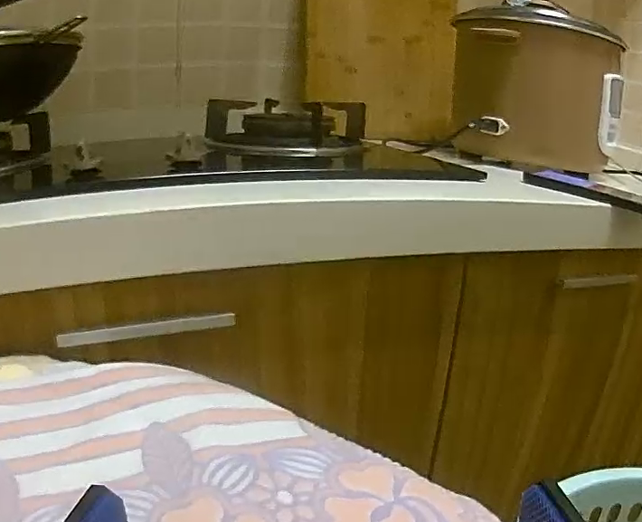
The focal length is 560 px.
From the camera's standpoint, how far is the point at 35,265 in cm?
36.1

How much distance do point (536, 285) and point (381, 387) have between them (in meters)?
0.201

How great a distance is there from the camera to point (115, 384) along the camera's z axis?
340 millimetres

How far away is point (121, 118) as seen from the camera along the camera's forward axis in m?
0.891

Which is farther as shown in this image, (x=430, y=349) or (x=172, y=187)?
(x=430, y=349)

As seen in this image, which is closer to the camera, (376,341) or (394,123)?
(376,341)

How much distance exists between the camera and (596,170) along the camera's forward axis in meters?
0.738

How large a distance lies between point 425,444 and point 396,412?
0.227 feet

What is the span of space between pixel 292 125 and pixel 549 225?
33.4 centimetres

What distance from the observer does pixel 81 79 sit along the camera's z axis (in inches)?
33.29

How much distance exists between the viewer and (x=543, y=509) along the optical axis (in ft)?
0.302

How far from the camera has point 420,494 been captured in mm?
276

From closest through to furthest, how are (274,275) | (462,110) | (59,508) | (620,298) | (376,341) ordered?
(59,508), (274,275), (376,341), (620,298), (462,110)

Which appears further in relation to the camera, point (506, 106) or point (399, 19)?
point (399, 19)

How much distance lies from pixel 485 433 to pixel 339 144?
15.70 inches

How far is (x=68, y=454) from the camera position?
0.911ft

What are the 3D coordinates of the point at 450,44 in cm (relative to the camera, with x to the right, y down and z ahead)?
(24.9, -43.0, 101.5)

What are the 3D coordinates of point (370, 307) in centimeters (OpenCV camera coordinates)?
(4.4, 4.1, 49.2)

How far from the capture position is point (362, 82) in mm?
964

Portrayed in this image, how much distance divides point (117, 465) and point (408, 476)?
0.162 metres

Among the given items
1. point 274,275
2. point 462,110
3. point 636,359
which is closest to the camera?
point 274,275

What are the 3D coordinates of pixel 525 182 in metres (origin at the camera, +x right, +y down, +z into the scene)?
(0.235, -0.096, 0.610)

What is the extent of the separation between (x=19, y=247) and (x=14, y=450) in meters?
0.147
